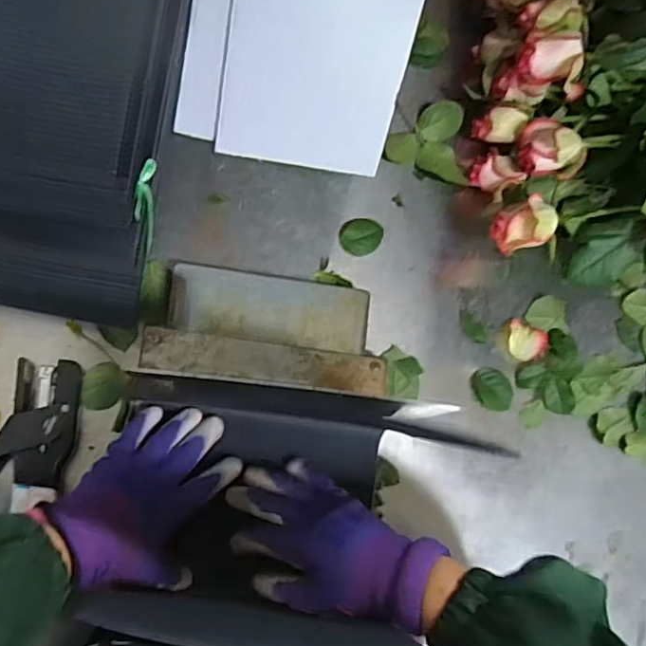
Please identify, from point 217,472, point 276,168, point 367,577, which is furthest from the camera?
point 276,168

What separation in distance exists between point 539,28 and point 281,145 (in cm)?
24.1

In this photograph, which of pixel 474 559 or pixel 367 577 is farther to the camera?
pixel 474 559

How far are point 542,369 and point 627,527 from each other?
0.180 metres

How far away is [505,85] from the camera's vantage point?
602mm

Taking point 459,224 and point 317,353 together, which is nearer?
point 317,353

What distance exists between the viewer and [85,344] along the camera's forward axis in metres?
0.496

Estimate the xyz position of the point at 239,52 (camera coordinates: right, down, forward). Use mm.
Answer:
(-75, -230, 529)

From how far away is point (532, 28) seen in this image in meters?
0.575

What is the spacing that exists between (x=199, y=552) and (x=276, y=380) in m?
0.160

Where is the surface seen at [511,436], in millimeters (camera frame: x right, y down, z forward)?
(179, 112, 584)

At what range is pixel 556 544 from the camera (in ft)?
1.904

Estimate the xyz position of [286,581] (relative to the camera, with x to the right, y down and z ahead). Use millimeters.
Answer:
(-26, 191, 410)

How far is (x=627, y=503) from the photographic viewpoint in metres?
0.604

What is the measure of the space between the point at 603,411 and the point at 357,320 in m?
0.268

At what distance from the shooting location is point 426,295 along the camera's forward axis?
0.594 metres

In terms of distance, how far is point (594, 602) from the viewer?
0.360 metres

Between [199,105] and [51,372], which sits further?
[199,105]

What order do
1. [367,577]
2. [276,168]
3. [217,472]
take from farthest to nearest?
[276,168]
[217,472]
[367,577]

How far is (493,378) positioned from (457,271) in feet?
0.361

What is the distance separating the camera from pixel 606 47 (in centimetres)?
55.8

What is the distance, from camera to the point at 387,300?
22.91 inches

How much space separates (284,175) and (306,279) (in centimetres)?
10.2
